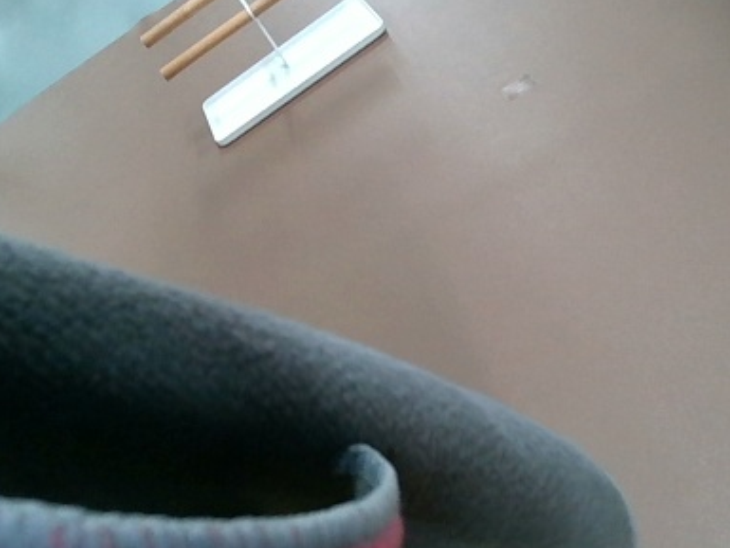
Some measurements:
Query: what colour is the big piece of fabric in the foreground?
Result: dark grey
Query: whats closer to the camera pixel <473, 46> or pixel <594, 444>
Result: pixel <594, 444>
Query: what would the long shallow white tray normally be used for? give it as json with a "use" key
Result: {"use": "holding small items"}
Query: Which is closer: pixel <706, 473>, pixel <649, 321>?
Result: pixel <706, 473>
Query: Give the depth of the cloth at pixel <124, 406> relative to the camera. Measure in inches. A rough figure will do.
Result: ~4 inches
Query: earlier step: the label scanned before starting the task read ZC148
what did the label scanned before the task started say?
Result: the scanned label said ZC148.
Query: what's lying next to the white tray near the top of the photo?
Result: two wooden sticks
